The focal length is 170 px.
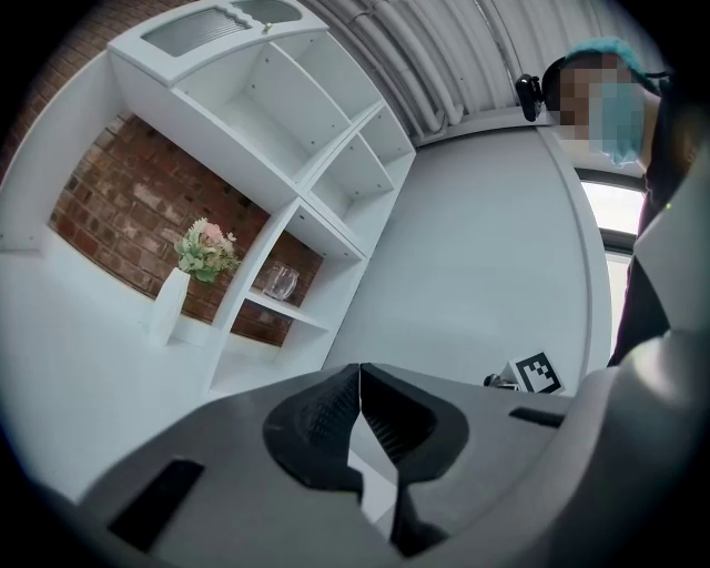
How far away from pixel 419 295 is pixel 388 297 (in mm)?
163

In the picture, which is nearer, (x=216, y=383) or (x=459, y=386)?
(x=459, y=386)

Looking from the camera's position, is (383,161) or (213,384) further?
(383,161)

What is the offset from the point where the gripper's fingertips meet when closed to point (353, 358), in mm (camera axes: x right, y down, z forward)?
(-28, 333, 684)

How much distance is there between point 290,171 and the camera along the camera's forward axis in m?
0.546

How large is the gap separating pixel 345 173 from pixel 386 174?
183 mm

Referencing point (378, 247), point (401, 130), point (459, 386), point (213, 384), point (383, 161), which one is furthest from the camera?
point (378, 247)

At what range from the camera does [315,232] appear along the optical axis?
0.489 metres

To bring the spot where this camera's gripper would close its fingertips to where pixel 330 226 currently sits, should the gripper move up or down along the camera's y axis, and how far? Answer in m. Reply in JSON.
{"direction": "up", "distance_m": 0.204}

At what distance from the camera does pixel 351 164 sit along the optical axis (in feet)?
1.921

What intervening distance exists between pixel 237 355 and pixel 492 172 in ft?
5.170

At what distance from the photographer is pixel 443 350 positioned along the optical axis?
0.570 metres

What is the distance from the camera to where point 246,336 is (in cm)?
58.1

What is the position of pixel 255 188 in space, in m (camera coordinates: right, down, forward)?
(-0.289, -0.268, 0.397)

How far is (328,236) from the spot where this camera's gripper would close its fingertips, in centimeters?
42.7

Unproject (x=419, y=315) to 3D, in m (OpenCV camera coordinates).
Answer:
(0.271, 0.146, 0.691)

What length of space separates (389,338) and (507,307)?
0.495 m

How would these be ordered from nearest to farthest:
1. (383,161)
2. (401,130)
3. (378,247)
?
(401,130) → (383,161) → (378,247)

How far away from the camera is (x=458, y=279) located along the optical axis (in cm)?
65.2

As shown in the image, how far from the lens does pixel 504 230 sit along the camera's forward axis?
597mm

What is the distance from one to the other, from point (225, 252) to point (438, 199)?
1110mm

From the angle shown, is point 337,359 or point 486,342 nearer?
point 486,342

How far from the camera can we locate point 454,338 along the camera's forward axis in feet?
1.847

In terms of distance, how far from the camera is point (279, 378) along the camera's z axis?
50.0 cm

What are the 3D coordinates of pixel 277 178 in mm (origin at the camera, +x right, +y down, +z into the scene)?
(-182, -239, 327)

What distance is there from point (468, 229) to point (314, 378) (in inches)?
35.80

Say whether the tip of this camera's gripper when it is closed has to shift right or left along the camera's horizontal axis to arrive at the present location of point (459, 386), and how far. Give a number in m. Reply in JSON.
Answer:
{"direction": "right", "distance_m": 0.042}
